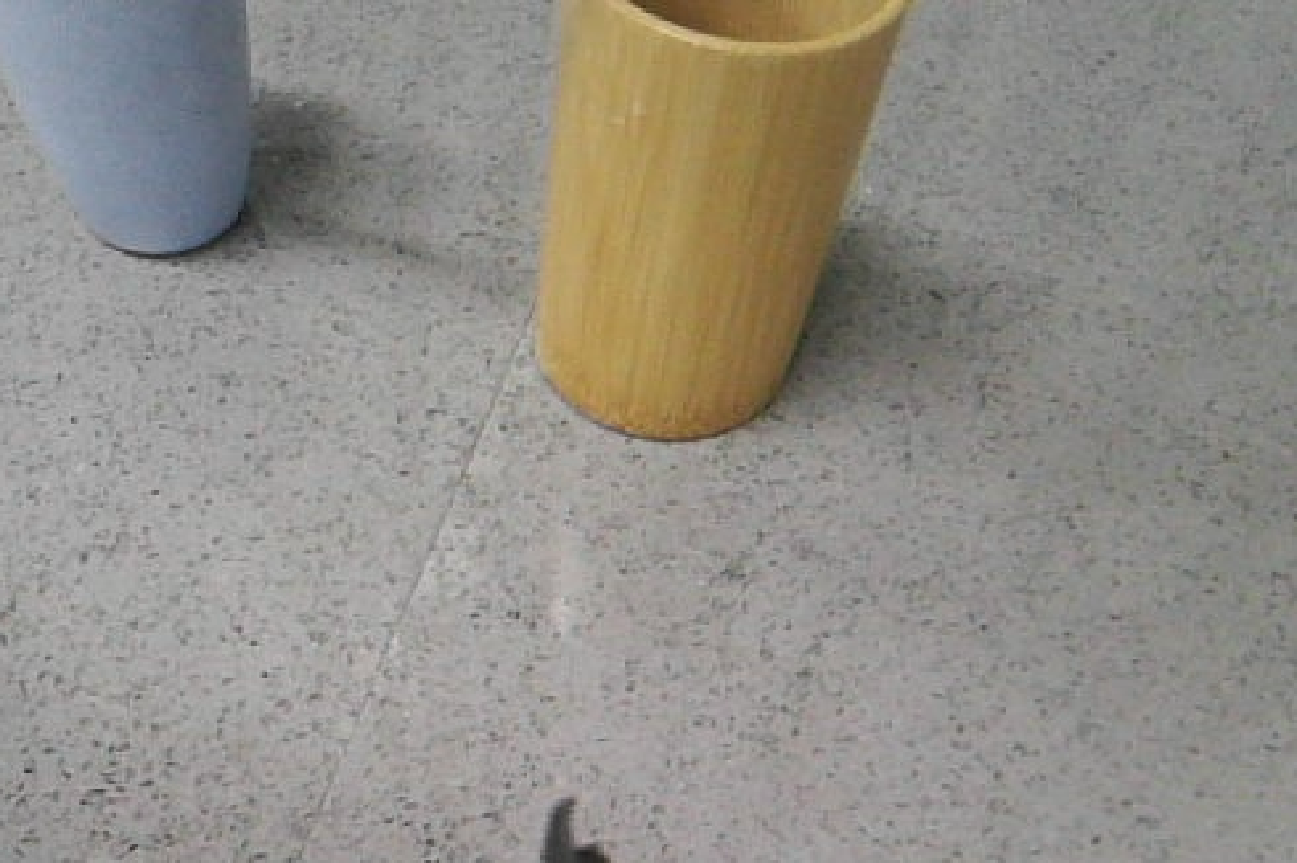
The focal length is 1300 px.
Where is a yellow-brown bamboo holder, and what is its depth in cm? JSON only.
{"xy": [710, 117], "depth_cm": 29.4}
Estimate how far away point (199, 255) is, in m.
0.42
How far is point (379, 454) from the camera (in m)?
0.38
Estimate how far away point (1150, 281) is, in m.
0.43
